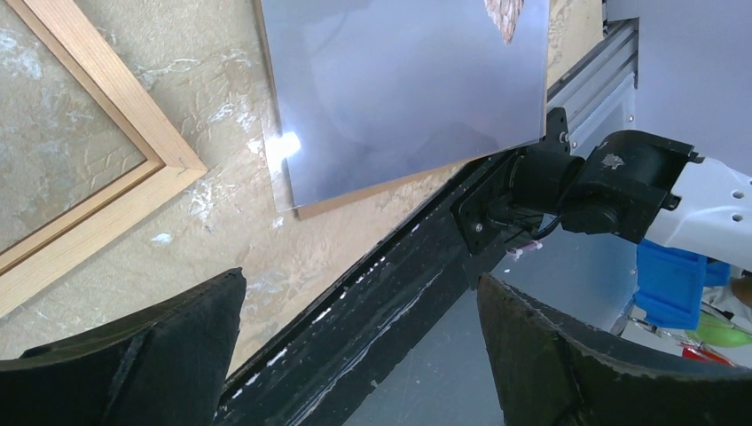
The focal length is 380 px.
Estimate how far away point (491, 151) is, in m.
0.374
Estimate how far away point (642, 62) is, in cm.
53.3
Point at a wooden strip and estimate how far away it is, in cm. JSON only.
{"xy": [76, 244], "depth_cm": 17.7}
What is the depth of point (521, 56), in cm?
37.0
